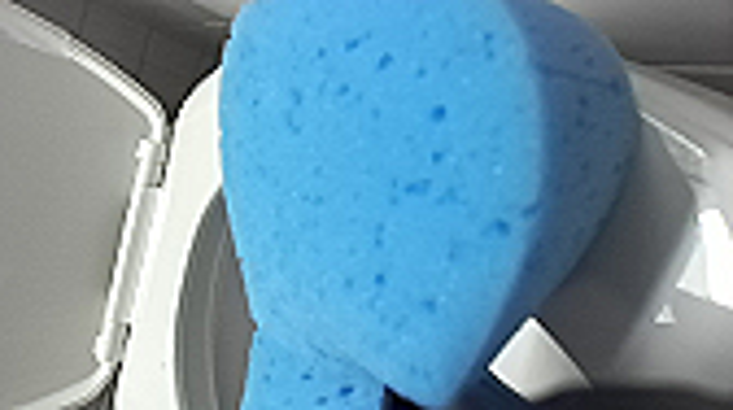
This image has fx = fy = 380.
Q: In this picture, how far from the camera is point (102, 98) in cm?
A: 33.5
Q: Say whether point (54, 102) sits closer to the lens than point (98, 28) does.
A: Yes
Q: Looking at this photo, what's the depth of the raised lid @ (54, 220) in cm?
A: 32.7
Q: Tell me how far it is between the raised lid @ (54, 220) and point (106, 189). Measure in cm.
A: 4.7
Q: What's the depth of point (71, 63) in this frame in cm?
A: 32.0
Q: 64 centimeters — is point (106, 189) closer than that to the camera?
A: Yes
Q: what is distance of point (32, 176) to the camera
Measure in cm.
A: 31.7
